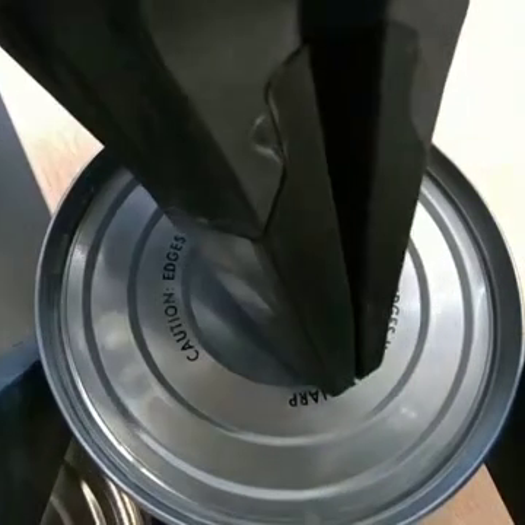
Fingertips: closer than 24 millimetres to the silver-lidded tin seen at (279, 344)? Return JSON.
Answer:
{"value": false}
